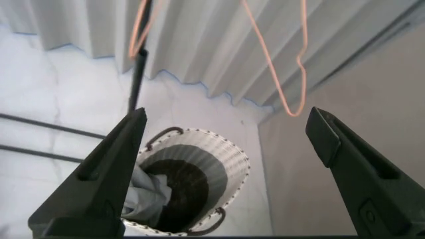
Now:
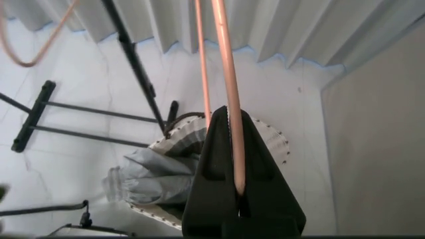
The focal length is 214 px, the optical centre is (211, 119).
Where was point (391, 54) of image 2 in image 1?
[309, 101]
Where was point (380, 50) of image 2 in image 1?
[301, 97]
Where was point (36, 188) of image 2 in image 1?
out of view
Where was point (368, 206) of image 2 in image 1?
[298, 217]
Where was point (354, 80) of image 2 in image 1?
[284, 118]
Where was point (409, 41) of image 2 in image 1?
[319, 93]
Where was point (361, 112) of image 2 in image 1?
[290, 142]
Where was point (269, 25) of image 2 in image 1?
[225, 66]
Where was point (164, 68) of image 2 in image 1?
[122, 88]
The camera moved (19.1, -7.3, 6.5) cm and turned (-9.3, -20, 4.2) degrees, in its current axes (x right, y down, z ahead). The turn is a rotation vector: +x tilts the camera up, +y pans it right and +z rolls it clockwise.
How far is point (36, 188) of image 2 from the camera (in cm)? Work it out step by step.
Same point in image 1: out of view, so can't triangulate
Depth ≈ 101.3 cm
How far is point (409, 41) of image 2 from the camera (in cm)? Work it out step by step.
Same point in image 1: (319, 93)
Lens distortion: too large to triangulate
Depth ≈ 82.2 cm
